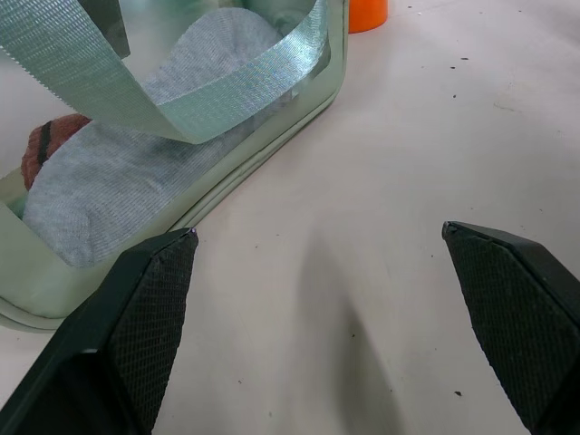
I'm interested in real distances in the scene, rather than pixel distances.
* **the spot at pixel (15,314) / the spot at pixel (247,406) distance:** 9.4 cm
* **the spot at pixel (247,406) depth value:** 12.4 cm
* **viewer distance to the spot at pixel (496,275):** 7.8 cm
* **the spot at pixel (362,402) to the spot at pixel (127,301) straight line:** 9.5 cm
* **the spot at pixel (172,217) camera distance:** 17.6 cm
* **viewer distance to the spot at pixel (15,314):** 13.3 cm
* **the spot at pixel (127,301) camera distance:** 6.2 cm
